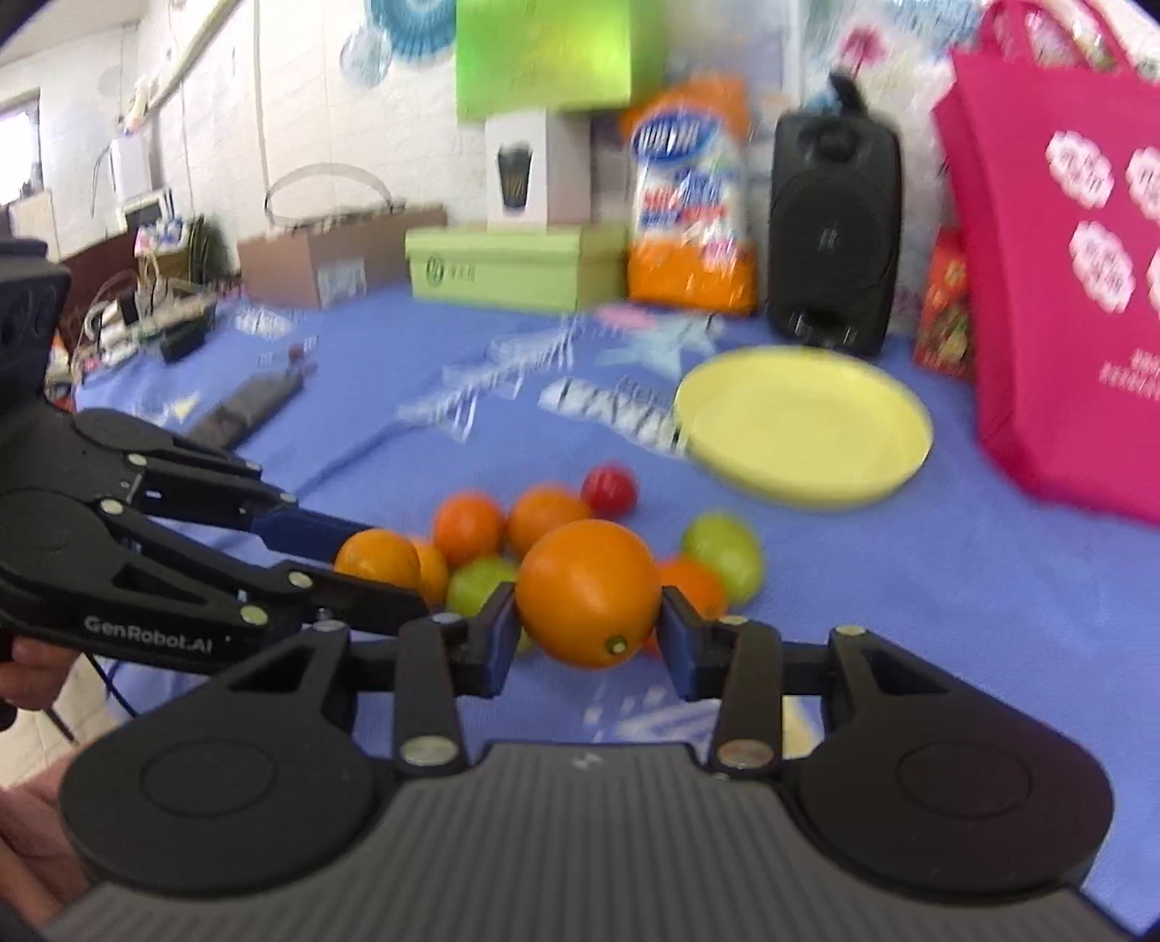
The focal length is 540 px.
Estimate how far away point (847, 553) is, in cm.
25.2
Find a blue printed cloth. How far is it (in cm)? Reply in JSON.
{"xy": [1033, 600], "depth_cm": 20.4}
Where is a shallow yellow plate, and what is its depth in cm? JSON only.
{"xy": [815, 430], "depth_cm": 35.0}
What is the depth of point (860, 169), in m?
0.367
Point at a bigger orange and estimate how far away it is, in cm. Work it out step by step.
Position in the image: (589, 580)
Edge pixels: (587, 519), (587, 667)
Apparent size = 667 - 519 = 148 px
Physical size ≈ 3.5 cm
Depth = focal length * physical size / apparent size = 540 * 3.5 / 148 = 12.8 cm
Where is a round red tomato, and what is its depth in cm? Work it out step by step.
Position in the image: (610, 492)
Edge pixels: (583, 485), (637, 497)
Apparent size = sqrt((637 - 583)^2 + (497 - 485)^2) = 55 px
Physical size ≈ 2.9 cm
Depth = focal length * physical size / apparent size = 540 * 2.9 / 55 = 28.5 cm
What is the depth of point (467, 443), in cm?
35.6
